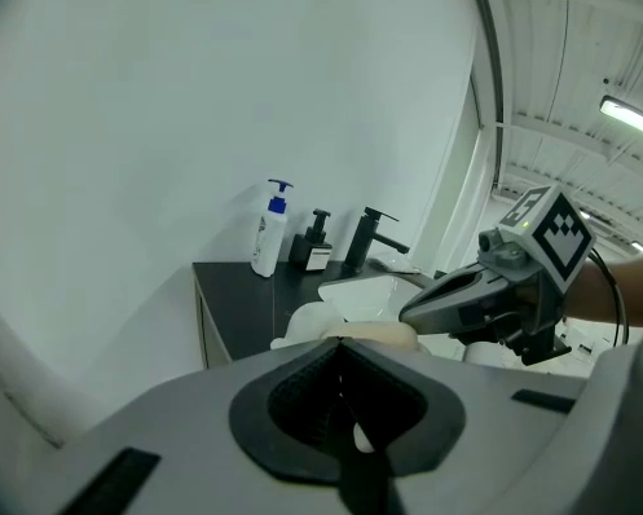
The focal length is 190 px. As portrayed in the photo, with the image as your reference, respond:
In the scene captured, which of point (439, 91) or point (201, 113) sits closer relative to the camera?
point (201, 113)

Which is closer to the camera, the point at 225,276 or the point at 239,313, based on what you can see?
the point at 239,313

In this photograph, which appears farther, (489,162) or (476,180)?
(489,162)

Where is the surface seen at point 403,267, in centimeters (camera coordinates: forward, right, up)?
(69.0, 30.3, -3.9)

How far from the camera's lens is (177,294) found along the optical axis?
32.8cm

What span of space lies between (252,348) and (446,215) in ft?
7.93

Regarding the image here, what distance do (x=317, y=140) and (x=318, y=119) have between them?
44 millimetres

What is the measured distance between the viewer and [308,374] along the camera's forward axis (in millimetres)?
81

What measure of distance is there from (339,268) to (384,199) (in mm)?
308

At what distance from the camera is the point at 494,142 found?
217.4 centimetres

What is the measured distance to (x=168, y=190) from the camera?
253 millimetres

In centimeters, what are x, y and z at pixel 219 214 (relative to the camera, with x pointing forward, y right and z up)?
(32.3, -18.2, 7.5)

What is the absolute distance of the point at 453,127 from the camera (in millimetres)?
798

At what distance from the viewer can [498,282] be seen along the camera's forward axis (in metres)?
0.12

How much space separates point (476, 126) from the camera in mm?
1716

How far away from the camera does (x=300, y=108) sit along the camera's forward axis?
320mm

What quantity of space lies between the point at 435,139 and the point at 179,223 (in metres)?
0.98
